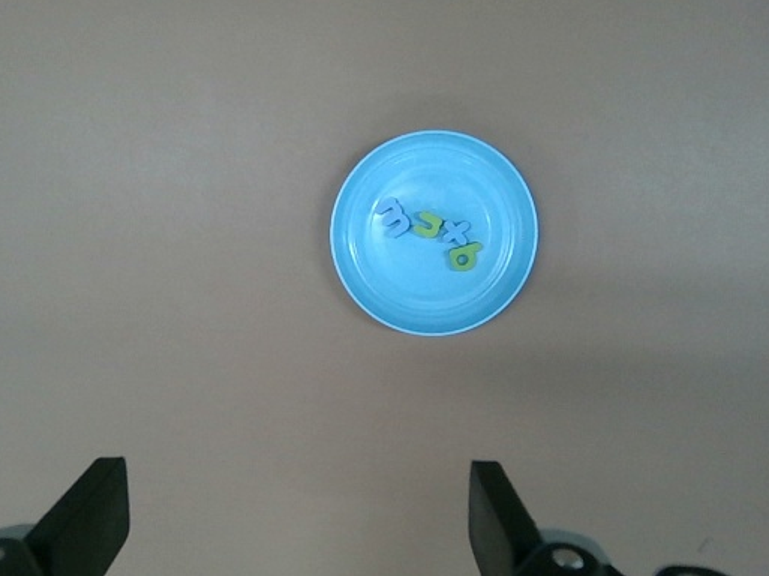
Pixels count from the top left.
Operator: Please work out how wide the blue plate at (435, 228) is. [centimeters]
Robot: about 19.9 cm
Operator: How far away from the viewer does the blue plate at (435, 228) sit (centimeters)?
Robot: about 57.8 cm
